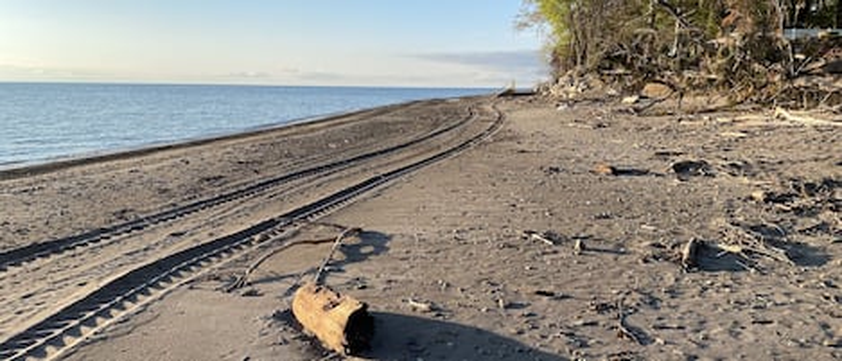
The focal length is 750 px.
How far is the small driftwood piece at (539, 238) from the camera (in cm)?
777.3
